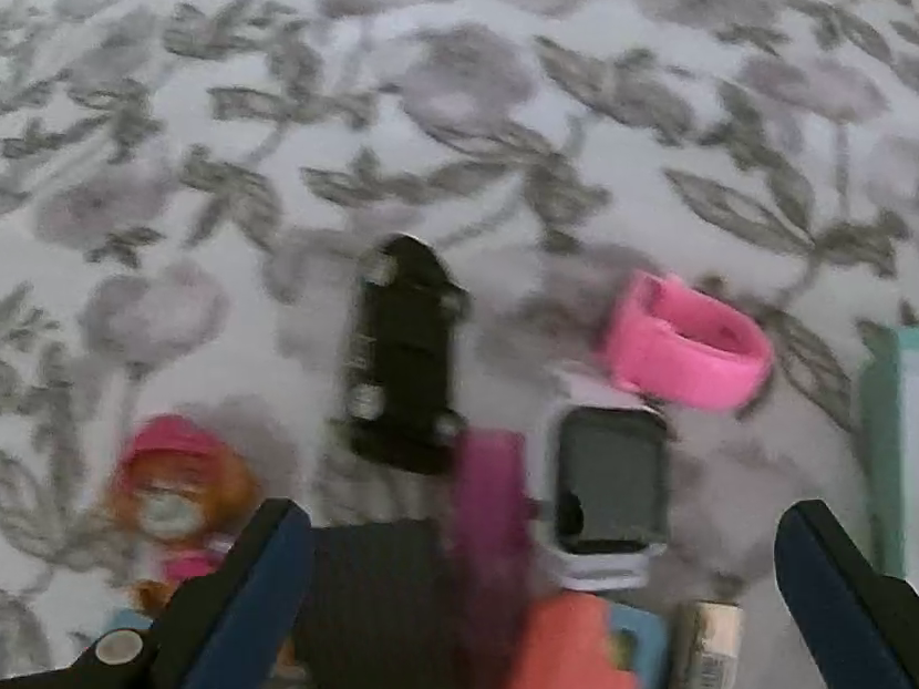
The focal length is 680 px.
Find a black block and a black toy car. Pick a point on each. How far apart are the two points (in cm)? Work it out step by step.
Black block: pixel (378, 617), depth: about 15.9 cm
Black toy car: pixel (404, 368), depth: about 19.4 cm
Gap across the image: about 6.2 cm
Depth gap = 19.4 - 15.9 = 3.5 cm
Distance = sqrt(gap across the image^2 + depth gap^2) = sqrt(6.2^2 + 3.5^2) = 7.1 cm
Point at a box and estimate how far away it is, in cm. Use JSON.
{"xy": [880, 452], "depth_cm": 19.3}
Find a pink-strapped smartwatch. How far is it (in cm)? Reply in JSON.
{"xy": [608, 491], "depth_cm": 16.3}
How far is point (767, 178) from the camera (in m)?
0.25
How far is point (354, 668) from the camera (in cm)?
15.2
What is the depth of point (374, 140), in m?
0.26
